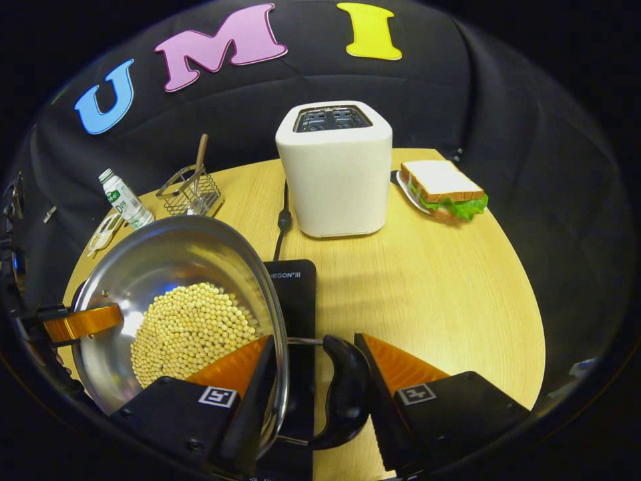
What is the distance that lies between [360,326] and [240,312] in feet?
0.415

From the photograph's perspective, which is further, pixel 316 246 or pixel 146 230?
pixel 316 246

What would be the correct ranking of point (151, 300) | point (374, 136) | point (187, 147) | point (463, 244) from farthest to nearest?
1. point (187, 147)
2. point (463, 244)
3. point (151, 300)
4. point (374, 136)

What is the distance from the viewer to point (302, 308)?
192 millimetres

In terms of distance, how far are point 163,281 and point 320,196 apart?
0.237 m

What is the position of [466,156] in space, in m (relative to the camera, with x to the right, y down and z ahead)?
(0.560, -0.366, 0.620)

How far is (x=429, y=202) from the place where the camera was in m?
0.275

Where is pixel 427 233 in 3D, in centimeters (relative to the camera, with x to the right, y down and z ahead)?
(15.4, -1.2, 28.1)

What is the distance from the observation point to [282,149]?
0.661 feet

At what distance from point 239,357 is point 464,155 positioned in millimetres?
917

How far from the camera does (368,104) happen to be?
1.691ft

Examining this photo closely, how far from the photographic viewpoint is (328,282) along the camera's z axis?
0.256 metres

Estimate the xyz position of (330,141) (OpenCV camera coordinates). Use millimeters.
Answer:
(10, -107, 186)

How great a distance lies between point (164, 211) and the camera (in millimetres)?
440

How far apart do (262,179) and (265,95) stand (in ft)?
1.052

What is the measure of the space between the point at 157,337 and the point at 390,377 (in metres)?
0.251

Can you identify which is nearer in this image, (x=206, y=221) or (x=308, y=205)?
(x=206, y=221)

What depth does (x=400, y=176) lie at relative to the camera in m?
0.349

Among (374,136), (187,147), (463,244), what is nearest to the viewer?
(374,136)

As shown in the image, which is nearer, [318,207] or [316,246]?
[318,207]

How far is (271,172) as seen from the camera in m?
0.469

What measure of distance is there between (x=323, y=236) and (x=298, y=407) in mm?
246

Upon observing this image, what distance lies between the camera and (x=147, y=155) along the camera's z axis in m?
0.529
